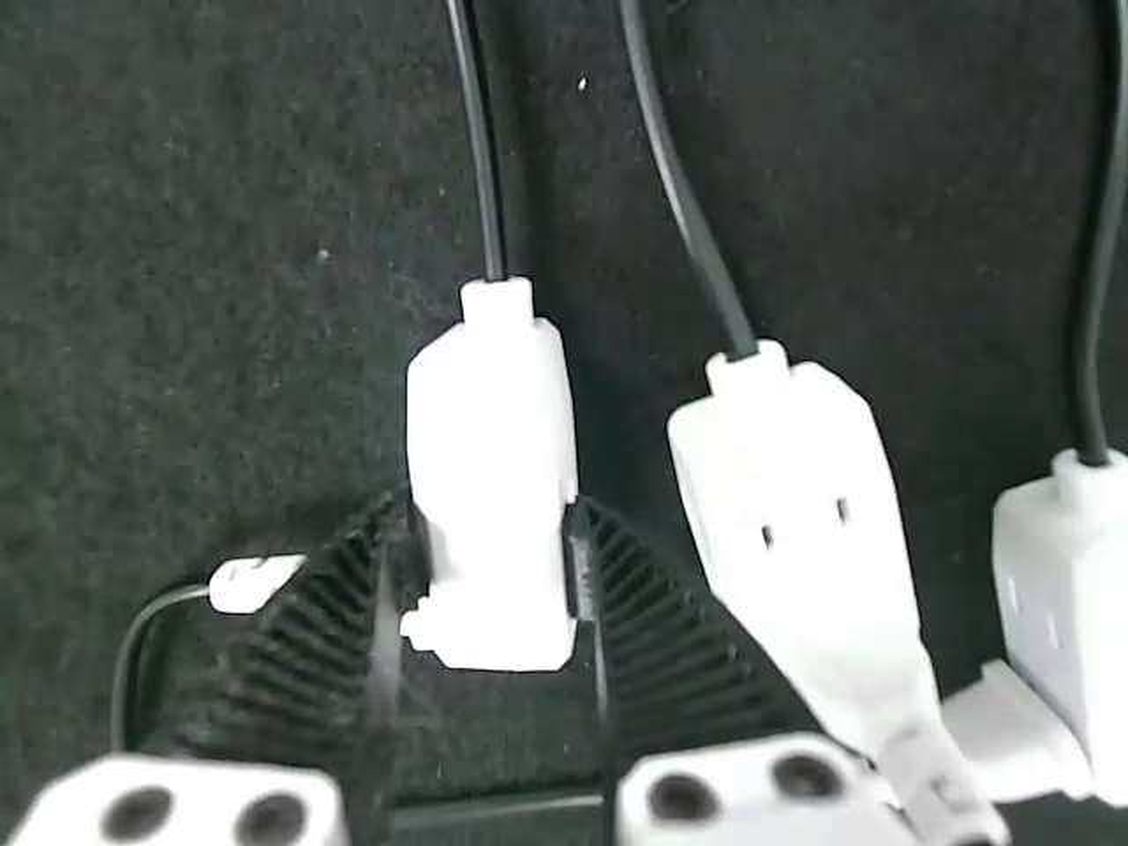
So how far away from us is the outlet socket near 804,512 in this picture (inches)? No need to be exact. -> Estimated at 5 inches.
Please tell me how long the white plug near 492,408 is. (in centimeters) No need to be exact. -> I make the white plug near 492,408 about 6 centimeters.
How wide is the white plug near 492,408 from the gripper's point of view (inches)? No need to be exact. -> 1 inch
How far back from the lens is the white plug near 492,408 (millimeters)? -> The camera is 116 millimeters from the white plug near 492,408.
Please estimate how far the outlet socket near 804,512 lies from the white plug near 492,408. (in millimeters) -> Somewhere around 48 millimeters.
